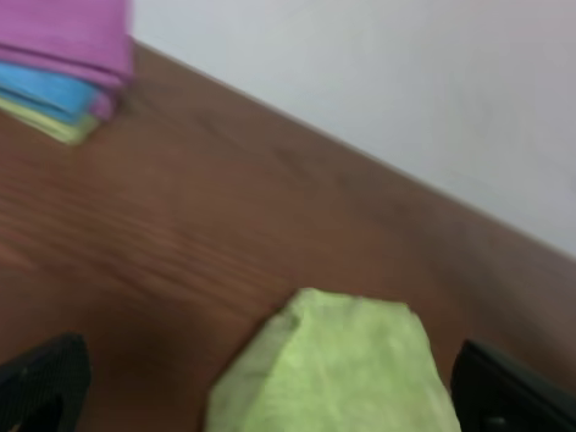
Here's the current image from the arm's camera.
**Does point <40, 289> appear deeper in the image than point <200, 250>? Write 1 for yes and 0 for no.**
0

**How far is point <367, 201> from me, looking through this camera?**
54.2 cm

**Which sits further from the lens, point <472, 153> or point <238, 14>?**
Point <472, 153>

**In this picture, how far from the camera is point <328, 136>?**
60.6 cm

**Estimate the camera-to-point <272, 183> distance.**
45.1 cm

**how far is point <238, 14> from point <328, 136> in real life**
21.2 cm

